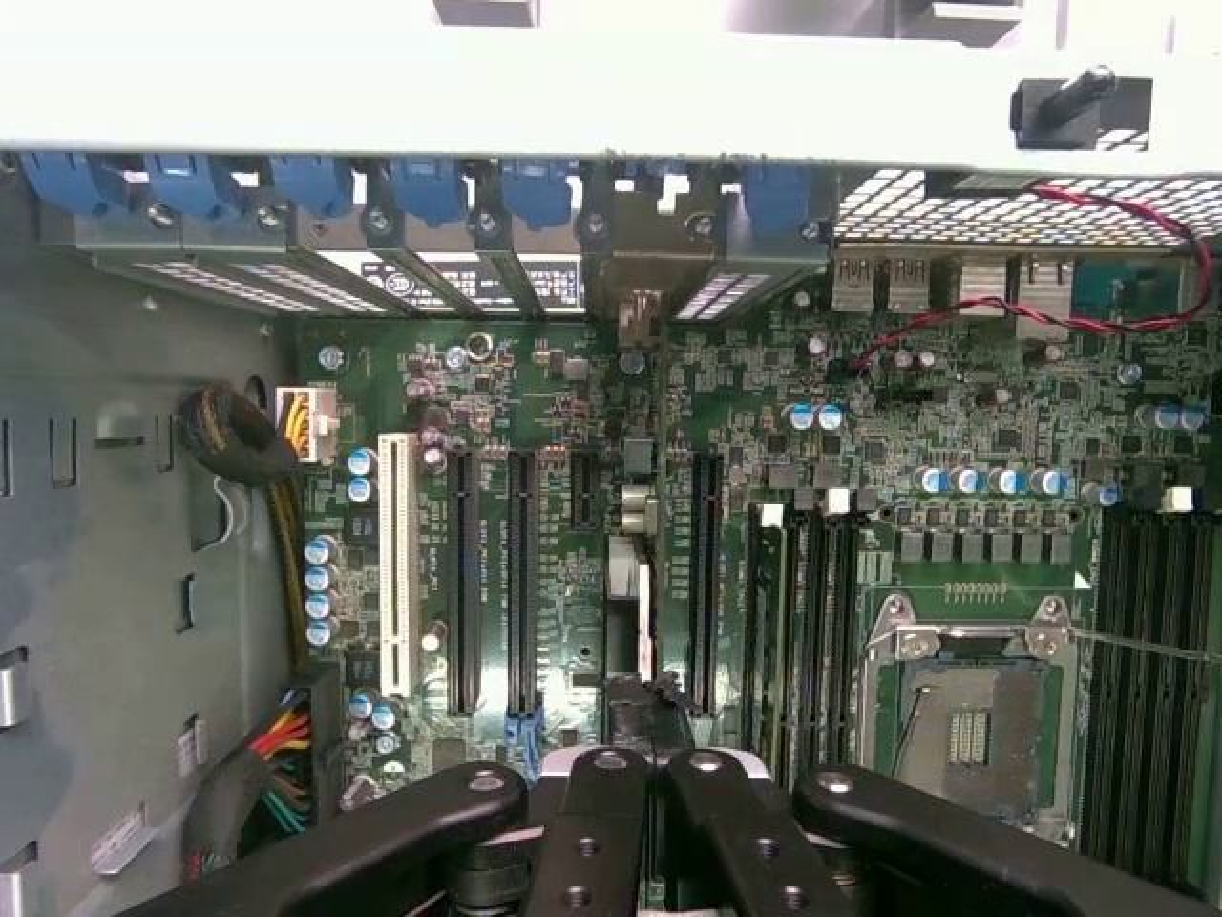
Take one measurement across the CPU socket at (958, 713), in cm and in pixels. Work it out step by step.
Real size: about 7.8 cm
Edges: (860, 708), (1075, 720)
Size in the image = sqrt((1075 - 860)^2 + (720 - 708)^2) = 215 px
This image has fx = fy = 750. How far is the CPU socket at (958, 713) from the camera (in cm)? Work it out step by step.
Depth = focal length * real size / size in the image = 750 * 7.8 / 215 = 27.2 cm
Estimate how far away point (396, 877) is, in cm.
8.7
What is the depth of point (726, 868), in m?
0.08
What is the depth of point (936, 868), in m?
0.09
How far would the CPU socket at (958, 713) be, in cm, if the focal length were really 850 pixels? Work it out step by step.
Depth = focal length * real size / size in the image = 850 * 7.8 / 215 = 30.8 cm
